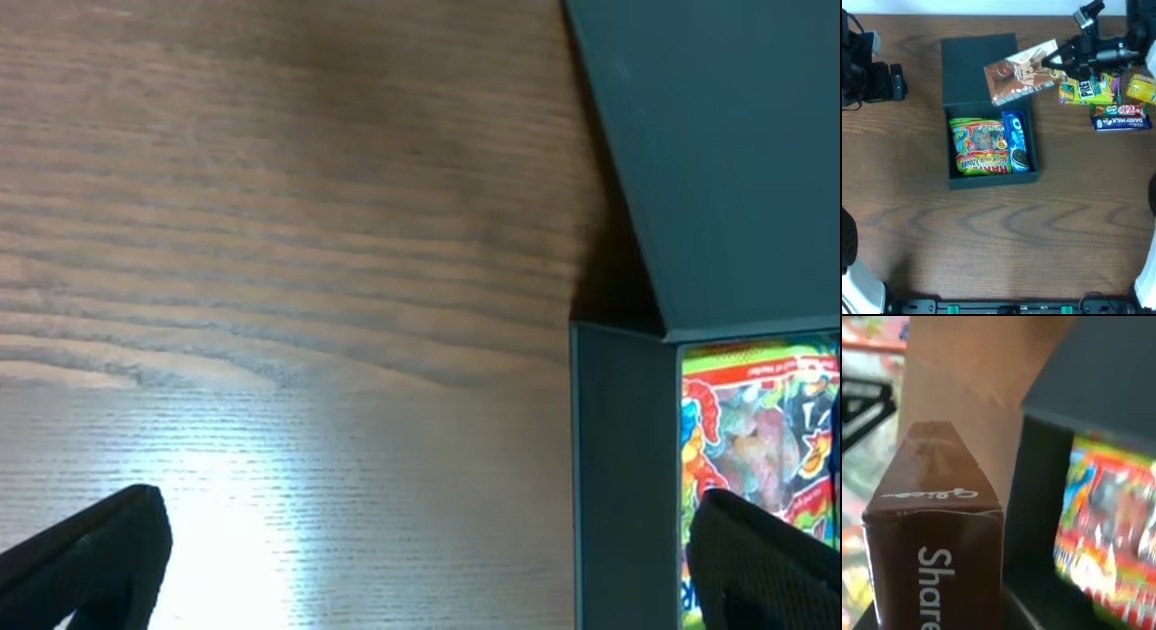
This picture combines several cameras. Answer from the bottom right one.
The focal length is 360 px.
Question: distance camera the brown box at (x=936, y=560)
Answer: It's 0.064 meters away.

Question: Taking depth into account, what's the distance between the point at (x=1146, y=529) and the point at (x=978, y=613)?
Answer: My estimate is 0.258 meters.

Question: In the actual world, the point at (x=1129, y=544) is how far from the point at (x=1029, y=450)?
Answer: About 0.114 meters.

Question: Along the viewing direction, how far away is the point at (x=1146, y=529)?
Answer: The depth is 0.300 meters.

